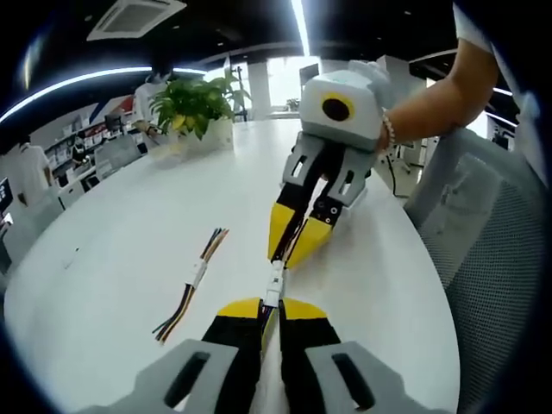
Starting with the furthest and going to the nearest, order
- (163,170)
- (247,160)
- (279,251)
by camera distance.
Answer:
1. (163,170)
2. (247,160)
3. (279,251)

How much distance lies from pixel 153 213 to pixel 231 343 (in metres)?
0.318

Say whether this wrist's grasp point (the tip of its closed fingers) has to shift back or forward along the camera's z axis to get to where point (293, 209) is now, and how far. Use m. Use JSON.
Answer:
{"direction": "forward", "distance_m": 0.028}

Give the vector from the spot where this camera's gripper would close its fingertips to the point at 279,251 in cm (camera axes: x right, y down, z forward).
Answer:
(0.7, -1.8, 2.9)

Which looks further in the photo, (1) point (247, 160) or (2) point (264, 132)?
(2) point (264, 132)

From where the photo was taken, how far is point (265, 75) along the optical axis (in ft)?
12.592

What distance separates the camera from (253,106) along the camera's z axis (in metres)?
4.280

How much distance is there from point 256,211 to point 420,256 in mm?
236

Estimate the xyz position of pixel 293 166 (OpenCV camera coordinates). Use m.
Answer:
(0.018, -0.045, 0.168)

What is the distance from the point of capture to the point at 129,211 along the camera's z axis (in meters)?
0.309

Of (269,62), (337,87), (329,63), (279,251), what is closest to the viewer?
(337,87)

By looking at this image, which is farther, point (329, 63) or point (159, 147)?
point (329, 63)

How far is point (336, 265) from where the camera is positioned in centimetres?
17.5

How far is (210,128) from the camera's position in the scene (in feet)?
1.894

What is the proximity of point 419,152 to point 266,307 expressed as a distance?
360.6 cm

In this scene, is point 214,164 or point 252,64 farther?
point 252,64

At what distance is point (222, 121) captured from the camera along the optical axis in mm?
582

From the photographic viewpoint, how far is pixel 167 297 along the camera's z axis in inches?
5.83

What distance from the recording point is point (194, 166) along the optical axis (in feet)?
1.671

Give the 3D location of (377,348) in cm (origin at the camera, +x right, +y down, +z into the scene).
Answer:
(8.1, 10.5, 9.6)

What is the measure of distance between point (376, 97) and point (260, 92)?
16.607 ft

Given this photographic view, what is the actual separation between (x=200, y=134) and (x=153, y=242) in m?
0.463

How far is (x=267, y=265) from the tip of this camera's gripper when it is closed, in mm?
60

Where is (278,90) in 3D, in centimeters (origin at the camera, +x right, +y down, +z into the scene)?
(10.2, -321.9, 395.2)

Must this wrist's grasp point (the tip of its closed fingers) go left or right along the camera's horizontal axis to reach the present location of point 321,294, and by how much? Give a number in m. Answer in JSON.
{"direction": "right", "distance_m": 0.045}

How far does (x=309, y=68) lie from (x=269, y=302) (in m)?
3.249

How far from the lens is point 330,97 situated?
0.118 m
